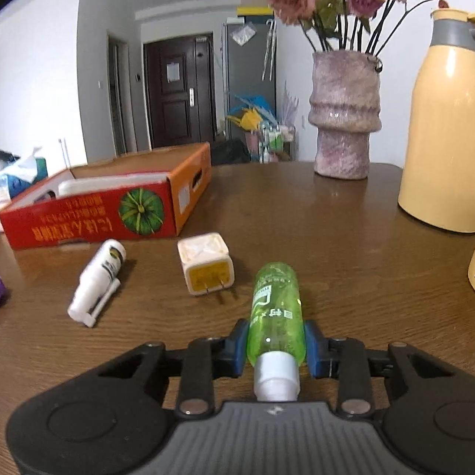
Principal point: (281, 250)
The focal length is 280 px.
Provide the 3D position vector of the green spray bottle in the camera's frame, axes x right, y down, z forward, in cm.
(0.0, 2.4, 13.5)
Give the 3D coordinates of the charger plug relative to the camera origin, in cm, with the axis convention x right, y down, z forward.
(-5.5, 0.3, 21.0)
